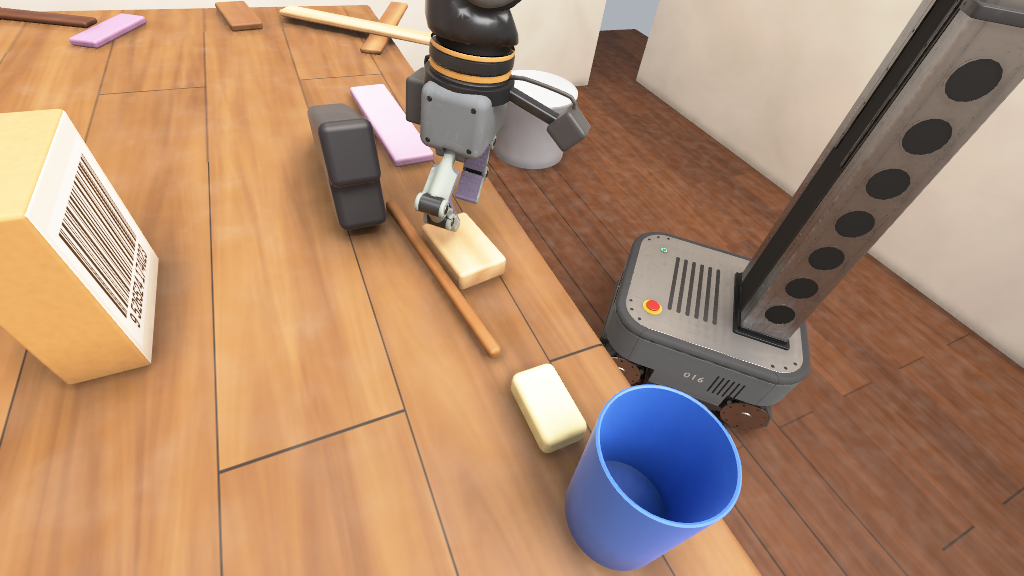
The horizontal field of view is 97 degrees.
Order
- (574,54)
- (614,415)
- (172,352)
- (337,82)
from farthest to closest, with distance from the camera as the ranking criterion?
(574,54), (337,82), (172,352), (614,415)

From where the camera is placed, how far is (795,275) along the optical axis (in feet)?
3.096

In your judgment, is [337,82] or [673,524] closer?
[673,524]

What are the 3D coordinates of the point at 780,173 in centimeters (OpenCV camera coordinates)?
(119.8, -51.1, 203.3)

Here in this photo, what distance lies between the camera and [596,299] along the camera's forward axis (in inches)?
57.54

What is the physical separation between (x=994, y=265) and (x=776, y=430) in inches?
38.72

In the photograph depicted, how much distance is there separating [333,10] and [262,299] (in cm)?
74.4

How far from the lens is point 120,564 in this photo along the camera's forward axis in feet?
0.826

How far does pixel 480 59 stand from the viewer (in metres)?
0.317

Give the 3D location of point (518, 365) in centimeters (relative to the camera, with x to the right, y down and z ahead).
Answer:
(0.5, 6.3, 36.8)

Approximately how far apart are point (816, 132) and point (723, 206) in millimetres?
462

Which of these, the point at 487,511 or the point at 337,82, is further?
the point at 337,82

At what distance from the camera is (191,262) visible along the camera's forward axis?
0.406 m

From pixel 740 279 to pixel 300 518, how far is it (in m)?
1.185

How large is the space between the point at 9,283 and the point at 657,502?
0.402 metres

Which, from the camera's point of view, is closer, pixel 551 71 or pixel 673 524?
pixel 673 524

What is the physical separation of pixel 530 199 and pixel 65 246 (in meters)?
1.600

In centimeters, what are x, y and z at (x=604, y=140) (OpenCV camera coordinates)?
(44.3, -70.6, 218.1)

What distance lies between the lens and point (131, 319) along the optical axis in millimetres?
321

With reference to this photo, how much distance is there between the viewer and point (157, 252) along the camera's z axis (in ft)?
1.346

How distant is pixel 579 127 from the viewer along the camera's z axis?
13.54 inches

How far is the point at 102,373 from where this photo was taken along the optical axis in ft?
1.052

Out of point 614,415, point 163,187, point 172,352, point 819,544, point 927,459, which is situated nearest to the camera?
point 614,415
